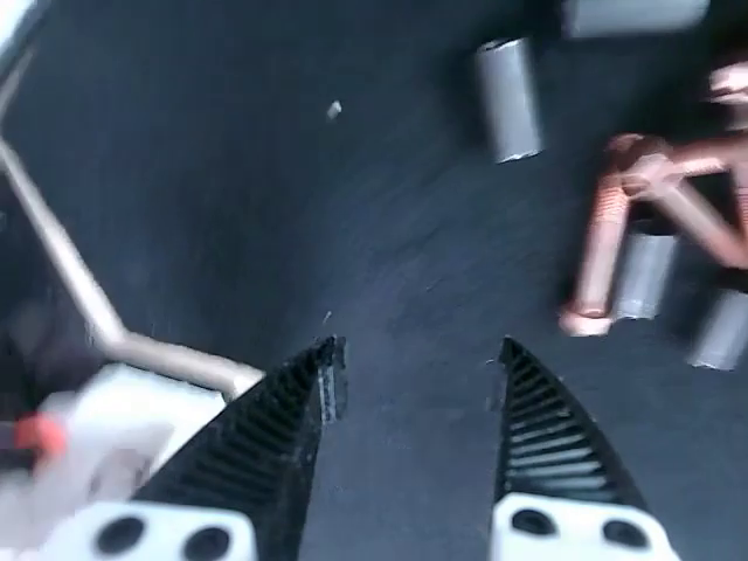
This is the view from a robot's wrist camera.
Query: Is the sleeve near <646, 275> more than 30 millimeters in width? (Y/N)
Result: N
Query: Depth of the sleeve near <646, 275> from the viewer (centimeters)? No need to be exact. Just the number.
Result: 20
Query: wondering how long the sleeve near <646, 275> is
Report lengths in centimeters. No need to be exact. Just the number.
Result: 3
